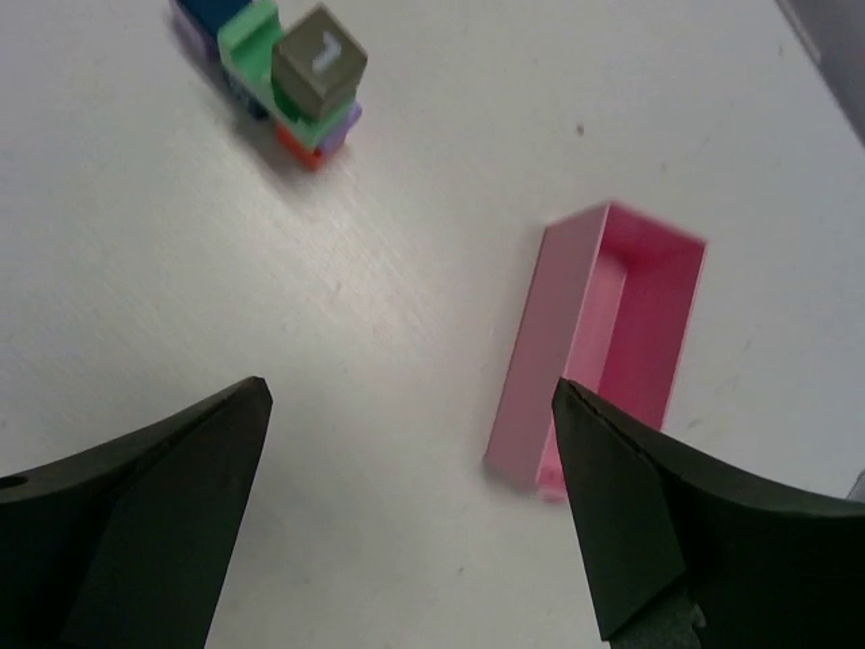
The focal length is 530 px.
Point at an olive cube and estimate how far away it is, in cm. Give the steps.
Pixel: (319, 64)
Edge pixels: (285, 94), (350, 35)
Size in the image = √((350 - 285)² + (94 - 35)²) = 88 px
Real size ≈ 3.9 cm
Distance from the camera = focal length · real size / size in the image = 530 · 3.9 / 88 = 23.5 cm
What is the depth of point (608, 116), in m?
0.376
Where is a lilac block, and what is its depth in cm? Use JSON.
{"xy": [199, 41], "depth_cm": 28.5}
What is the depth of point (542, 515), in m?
0.363
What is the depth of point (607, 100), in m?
0.376
